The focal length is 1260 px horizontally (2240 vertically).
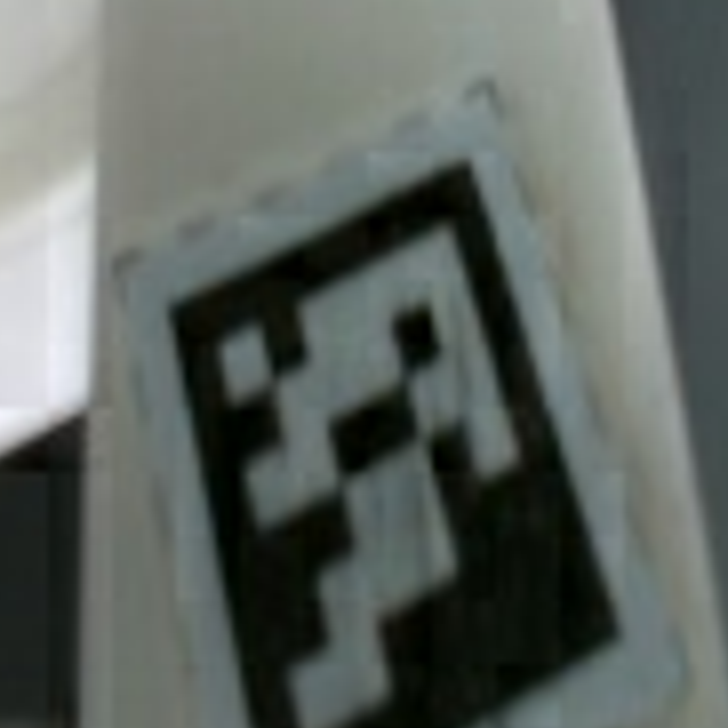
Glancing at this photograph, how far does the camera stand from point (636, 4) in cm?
25.3

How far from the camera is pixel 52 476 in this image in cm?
24.6

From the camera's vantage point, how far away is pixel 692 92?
0.871ft

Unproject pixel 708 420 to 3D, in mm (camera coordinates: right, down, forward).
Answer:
(80, 7, 299)

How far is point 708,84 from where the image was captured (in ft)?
0.872

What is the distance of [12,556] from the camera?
0.248 m

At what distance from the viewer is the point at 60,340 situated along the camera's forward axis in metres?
0.203

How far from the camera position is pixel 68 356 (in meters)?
0.204

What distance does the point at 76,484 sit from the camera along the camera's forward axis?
0.248 m

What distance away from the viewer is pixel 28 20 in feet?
0.669
